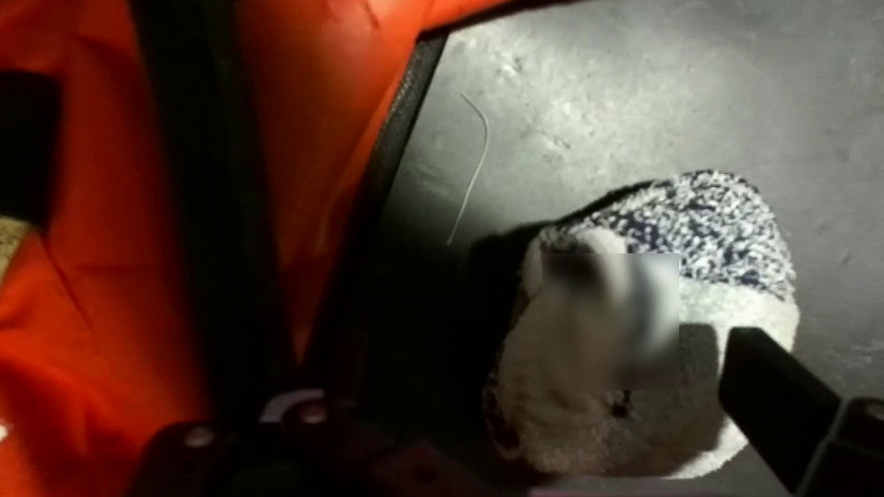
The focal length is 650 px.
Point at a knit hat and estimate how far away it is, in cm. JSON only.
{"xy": [600, 387], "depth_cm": 17.0}
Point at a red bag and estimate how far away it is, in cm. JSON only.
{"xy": [82, 357], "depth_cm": 13.8}
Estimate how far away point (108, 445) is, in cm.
16.9
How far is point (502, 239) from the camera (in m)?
0.216
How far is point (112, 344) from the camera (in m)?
0.130
